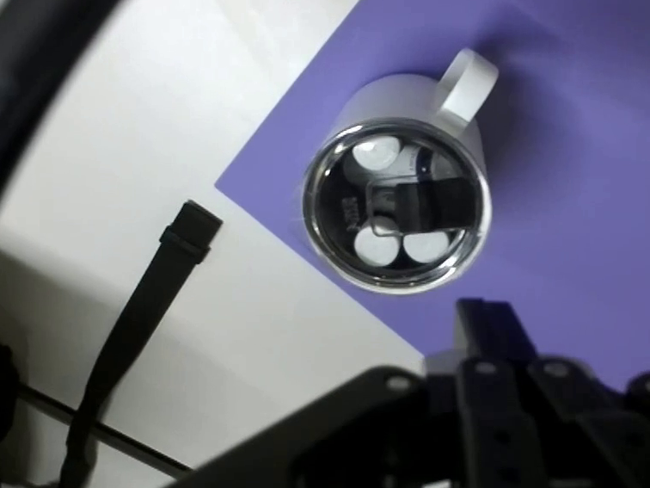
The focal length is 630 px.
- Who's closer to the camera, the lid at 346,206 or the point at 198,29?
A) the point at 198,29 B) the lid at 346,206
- B
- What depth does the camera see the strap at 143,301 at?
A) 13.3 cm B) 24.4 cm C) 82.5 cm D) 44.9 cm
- D
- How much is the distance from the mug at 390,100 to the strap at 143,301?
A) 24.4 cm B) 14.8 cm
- A
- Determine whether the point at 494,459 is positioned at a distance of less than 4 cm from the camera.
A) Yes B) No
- B
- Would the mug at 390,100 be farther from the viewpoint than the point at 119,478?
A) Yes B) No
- B
